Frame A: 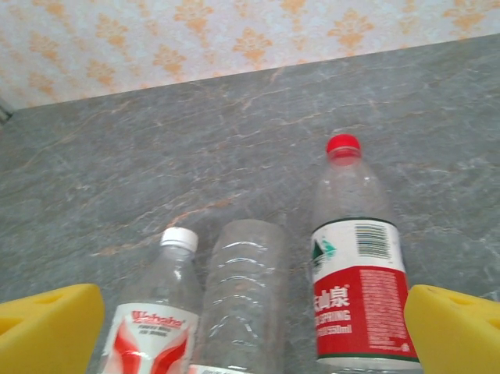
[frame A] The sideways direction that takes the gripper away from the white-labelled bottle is right.
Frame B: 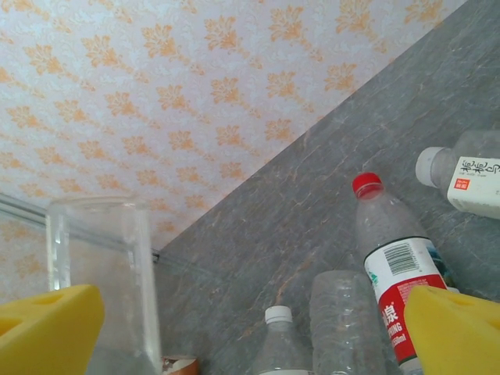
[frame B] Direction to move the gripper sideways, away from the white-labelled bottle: left.
